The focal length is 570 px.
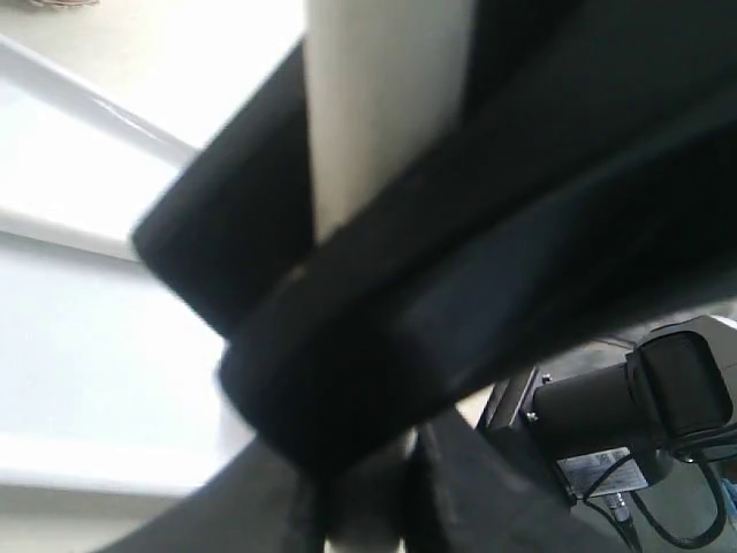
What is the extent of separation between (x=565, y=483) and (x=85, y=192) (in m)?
0.43

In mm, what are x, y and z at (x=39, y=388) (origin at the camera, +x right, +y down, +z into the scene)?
(-127, 54, 223)

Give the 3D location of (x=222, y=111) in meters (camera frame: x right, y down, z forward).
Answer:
(-0.096, -0.094, 0.382)

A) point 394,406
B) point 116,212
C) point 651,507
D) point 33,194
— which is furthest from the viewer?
point 651,507

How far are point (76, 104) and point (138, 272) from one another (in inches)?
3.66

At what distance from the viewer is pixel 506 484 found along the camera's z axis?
7.4 centimetres

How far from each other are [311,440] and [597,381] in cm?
46.2

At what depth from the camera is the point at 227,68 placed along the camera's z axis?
406 millimetres

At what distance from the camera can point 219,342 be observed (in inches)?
11.76

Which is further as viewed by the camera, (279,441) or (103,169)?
(103,169)

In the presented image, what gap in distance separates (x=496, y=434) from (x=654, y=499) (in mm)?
153

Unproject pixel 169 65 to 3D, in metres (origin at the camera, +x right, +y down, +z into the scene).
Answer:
(-0.124, -0.117, 0.360)

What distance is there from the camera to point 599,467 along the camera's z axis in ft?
1.53

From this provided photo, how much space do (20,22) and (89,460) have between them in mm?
218

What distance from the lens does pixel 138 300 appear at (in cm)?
27.3

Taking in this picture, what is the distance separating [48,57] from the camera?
11.51 inches

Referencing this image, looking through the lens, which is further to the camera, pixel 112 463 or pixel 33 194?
pixel 33 194

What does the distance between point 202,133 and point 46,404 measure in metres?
0.19

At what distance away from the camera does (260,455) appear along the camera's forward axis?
0.08 metres

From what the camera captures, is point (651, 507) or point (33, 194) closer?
point (33, 194)

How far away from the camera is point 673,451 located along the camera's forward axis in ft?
1.40

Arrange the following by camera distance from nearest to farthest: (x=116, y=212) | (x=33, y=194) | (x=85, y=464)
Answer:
(x=85, y=464), (x=33, y=194), (x=116, y=212)

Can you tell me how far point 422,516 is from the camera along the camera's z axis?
0.07 meters
